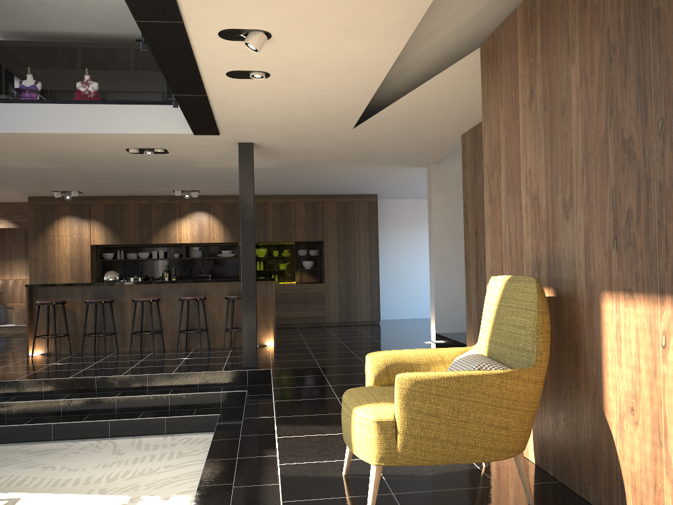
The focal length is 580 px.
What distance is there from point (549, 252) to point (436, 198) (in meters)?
5.77

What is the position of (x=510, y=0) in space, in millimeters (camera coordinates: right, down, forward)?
(1223, -1825, 4101)

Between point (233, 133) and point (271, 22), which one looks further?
point (233, 133)

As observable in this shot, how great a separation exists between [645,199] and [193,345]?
7466 millimetres

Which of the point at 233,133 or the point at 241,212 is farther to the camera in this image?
the point at 241,212

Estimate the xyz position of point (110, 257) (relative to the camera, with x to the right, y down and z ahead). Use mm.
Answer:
(-4637, -63, 11969)

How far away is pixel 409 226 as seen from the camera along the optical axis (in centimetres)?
1312

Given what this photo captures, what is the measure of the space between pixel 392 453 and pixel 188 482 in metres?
2.70

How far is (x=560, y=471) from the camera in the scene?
121 inches

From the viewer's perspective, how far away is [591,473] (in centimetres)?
278

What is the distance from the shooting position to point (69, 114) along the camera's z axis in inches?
249

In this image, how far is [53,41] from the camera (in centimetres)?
2799

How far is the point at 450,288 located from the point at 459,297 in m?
0.19

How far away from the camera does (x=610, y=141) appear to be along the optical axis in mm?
2573

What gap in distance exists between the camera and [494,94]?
3831 millimetres

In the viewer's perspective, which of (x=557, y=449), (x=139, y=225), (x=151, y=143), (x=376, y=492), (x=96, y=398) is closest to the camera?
(x=376, y=492)

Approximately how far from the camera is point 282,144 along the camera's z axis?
7.13 meters

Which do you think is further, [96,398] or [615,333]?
[96,398]

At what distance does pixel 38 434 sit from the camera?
19.6ft

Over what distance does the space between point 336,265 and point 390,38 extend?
826cm

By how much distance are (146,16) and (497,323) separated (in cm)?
268

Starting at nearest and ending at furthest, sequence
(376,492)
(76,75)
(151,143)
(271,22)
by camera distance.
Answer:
(376,492) < (271,22) < (151,143) < (76,75)

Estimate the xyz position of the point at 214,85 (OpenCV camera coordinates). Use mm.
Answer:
(-1009, -1445, 4825)
